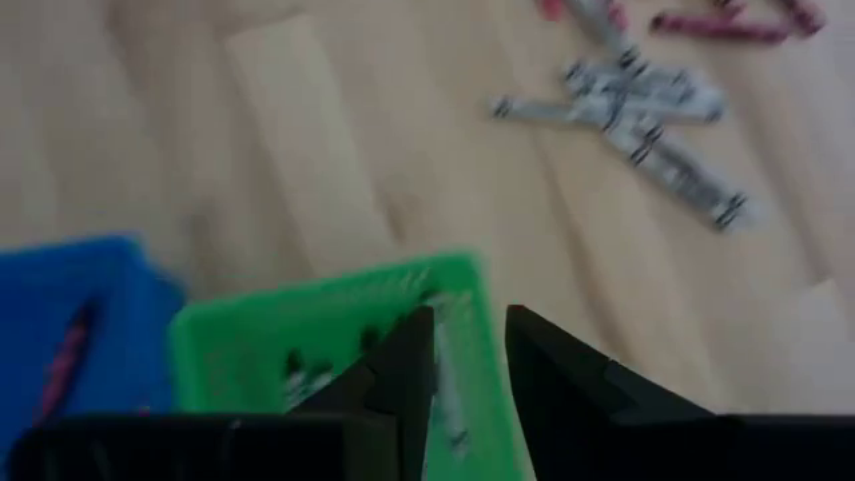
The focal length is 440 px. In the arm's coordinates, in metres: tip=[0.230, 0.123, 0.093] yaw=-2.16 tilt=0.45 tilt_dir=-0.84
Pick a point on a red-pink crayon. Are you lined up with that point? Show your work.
Red-pink crayon: at (711, 27)
Where the gripper would land: (426, 296)
Gap right in the image ≈ 0.164 m
Gap up in the image ≈ 0.153 m
Image right, in the arm's axes = (cos(yaw), sin(yaw)) = (cos(-2.16), sin(-2.16)) = (-0.556, -0.831)
Image up, in the arm's axes = (-sin(yaw), cos(yaw)) = (0.831, -0.556)
Move = gap right × image right + gap up × image up = 0.164 × (-0.556, -0.831) + 0.153 × (0.831, -0.556) = (0.036, -0.221) m
Target = tip + move = (0.230, 0.123) + (0.036, -0.221) = (0.266, -0.098) m
Distance to move = √(0.036² + (-0.221)²) = 0.224 m
Lined up (within 0.02 m)? 0.224 ≥ 0.02, so no
